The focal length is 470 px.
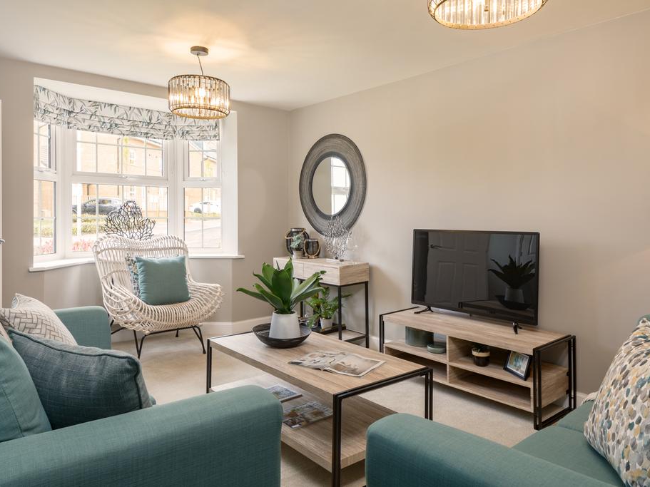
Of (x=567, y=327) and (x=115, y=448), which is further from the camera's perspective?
(x=567, y=327)

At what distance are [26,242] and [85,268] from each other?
72 cm

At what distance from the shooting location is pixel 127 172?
4914 millimetres

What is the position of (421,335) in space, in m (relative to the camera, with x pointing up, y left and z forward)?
(-0.69, -0.73, 3.51)

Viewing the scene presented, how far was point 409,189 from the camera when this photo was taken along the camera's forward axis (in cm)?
399

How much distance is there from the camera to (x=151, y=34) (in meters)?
3.11

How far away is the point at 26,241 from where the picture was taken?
148 inches

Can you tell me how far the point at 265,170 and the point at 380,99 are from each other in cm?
155

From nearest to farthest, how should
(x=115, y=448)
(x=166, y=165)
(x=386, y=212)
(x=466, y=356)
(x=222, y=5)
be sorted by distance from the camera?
1. (x=115, y=448)
2. (x=222, y=5)
3. (x=466, y=356)
4. (x=386, y=212)
5. (x=166, y=165)

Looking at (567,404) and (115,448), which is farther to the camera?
(567,404)

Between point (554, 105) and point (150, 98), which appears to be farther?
point (150, 98)

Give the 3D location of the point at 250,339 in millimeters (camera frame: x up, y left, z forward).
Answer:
(-587, 451, 2861)

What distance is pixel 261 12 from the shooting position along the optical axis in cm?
277

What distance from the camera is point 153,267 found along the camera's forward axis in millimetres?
4111

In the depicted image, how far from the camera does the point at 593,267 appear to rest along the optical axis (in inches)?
113

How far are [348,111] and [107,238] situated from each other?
2.56 m

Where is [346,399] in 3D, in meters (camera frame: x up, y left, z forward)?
(-0.86, -0.12, 2.56)

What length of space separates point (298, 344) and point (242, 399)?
1.39 meters

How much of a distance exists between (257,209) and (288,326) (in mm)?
2620

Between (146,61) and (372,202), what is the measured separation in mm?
2194

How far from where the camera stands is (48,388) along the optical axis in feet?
4.00

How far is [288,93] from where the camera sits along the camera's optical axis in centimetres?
453

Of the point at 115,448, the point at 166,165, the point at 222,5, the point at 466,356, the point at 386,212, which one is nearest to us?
the point at 115,448
